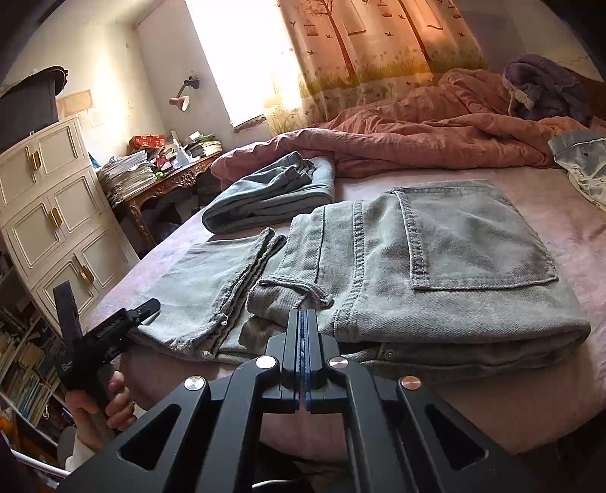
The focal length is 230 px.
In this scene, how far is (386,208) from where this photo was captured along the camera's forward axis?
224 millimetres

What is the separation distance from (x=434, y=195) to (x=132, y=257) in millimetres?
1352

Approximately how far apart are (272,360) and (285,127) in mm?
1518

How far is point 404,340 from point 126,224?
4.495 ft

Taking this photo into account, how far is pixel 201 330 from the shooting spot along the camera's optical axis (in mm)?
207

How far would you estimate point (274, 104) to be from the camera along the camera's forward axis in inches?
48.70

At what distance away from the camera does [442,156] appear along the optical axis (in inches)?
16.63

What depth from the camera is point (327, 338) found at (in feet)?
0.333

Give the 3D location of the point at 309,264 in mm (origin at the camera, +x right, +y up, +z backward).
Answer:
(6, -8, -221)

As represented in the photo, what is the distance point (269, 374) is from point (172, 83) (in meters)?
2.201

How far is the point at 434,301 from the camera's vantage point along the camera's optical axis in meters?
0.125

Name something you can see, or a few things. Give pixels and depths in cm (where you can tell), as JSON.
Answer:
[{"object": "rumpled pink duvet", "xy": [417, 125], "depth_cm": 48.1}, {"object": "bed", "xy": [568, 235]}, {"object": "grey jeans", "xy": [436, 266], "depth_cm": 14.7}]

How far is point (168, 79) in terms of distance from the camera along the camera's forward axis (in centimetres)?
128.5

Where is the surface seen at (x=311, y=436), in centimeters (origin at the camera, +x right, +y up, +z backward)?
(0.6, -12.6, -12.7)

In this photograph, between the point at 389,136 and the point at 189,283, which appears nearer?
the point at 189,283

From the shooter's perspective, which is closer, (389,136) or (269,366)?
(269,366)

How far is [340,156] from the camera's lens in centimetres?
58.6

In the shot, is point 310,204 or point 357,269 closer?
point 357,269
